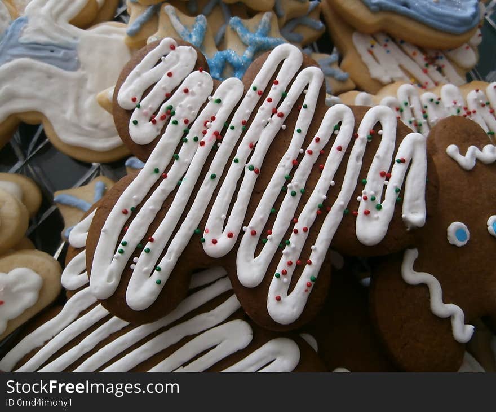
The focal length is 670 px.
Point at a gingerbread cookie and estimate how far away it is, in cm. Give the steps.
Position in the image: (244, 185)
Edges: (98, 210), (425, 160)
Span in pixels = √((425 - 98)² + (210 - 160)²) = 331 px
Actual span ≈ 9.8 cm
Depth = focal length · actual span / span in pixels = 670 · 9.8 / 331 = 19.8 cm
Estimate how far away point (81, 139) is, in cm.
25.0
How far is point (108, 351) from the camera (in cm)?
21.0
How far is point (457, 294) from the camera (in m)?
0.211
